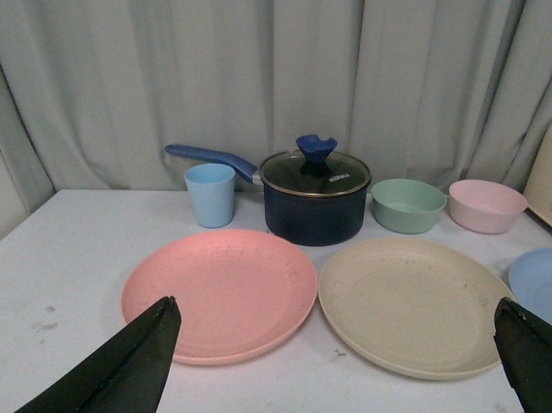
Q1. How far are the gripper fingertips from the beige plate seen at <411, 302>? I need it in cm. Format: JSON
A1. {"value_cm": 39.2}

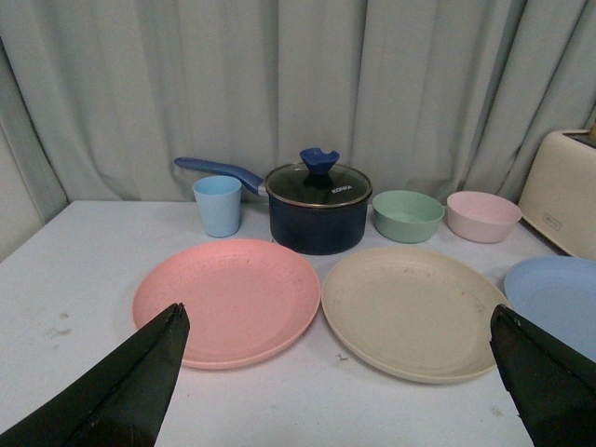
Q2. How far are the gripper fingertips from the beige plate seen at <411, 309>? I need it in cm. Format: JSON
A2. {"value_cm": 39.3}

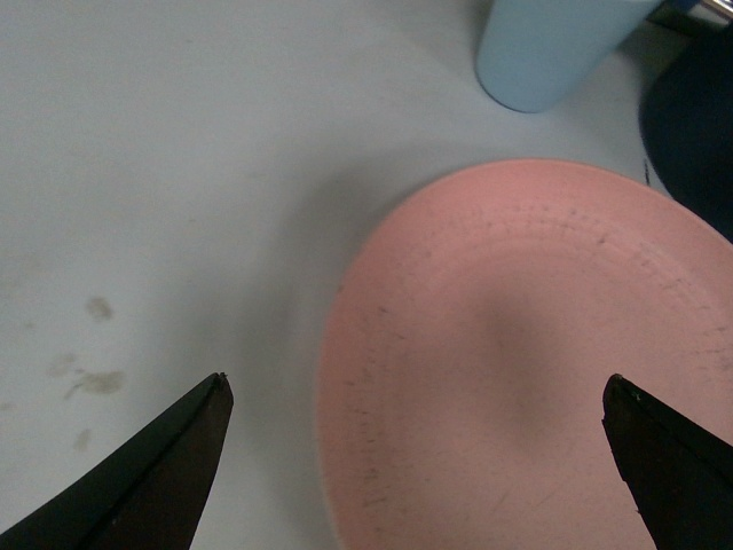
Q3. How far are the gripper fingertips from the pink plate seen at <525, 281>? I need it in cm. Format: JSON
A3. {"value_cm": 13.5}

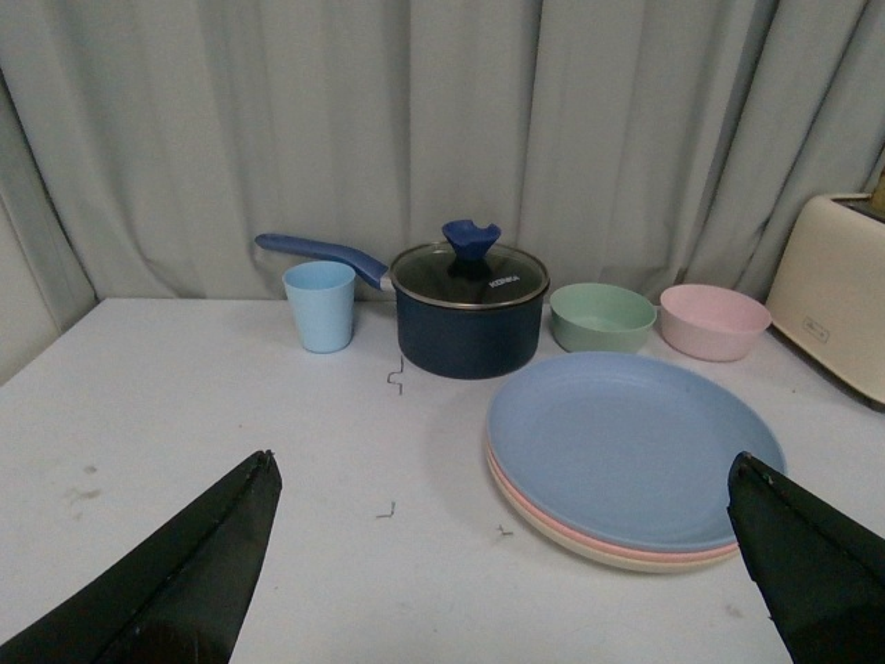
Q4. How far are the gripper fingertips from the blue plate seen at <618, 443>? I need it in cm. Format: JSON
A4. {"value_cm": 40.5}

